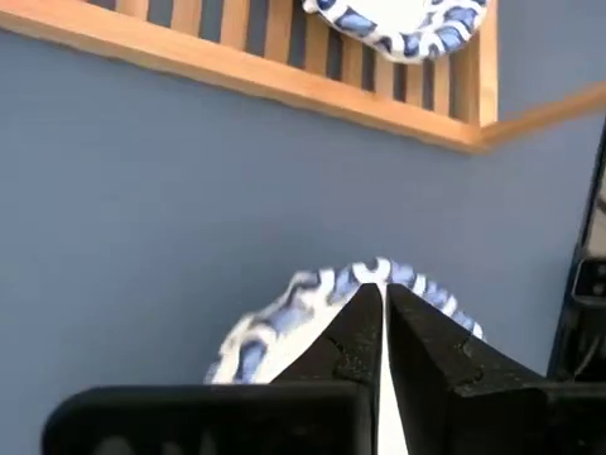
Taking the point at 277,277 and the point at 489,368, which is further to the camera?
the point at 277,277

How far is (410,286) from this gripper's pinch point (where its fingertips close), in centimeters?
11.5

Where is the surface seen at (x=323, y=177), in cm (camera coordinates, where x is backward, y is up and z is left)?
(-25.6, 3.1, -1.3)

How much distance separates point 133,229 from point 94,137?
4.8cm

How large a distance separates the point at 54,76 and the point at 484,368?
0.733 feet

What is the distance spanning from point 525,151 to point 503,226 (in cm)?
7.5

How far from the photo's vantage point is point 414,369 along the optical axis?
0.244 ft

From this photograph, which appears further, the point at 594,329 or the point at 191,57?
the point at 594,329

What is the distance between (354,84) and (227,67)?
0.274ft

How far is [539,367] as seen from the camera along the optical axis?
1.048 feet

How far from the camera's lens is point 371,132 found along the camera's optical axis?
27.2 centimetres

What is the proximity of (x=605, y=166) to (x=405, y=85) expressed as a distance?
261 millimetres

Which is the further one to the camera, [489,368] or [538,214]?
[538,214]

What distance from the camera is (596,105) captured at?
227 millimetres

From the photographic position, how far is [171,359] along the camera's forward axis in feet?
0.70

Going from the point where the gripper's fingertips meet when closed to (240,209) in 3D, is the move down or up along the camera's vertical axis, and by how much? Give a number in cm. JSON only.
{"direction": "up", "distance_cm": 3.0}

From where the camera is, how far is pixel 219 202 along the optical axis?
0.752ft

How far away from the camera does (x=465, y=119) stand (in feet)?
0.98

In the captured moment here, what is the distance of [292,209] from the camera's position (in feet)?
0.81

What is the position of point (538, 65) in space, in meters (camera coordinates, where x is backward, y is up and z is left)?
(-0.363, 0.153, -0.221)

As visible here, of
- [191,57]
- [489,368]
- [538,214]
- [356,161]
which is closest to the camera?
[489,368]

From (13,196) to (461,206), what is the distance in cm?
26.9

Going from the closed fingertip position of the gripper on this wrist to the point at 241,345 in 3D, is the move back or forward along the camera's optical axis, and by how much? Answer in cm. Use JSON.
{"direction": "forward", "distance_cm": 7.2}

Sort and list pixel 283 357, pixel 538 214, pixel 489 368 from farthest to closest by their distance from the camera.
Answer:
pixel 538 214 > pixel 283 357 > pixel 489 368

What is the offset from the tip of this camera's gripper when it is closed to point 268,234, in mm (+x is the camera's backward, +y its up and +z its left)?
(-131, 16, 41)

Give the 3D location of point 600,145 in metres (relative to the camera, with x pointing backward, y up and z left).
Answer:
(-0.386, 0.084, -0.303)

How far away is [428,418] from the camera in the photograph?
0.07 meters
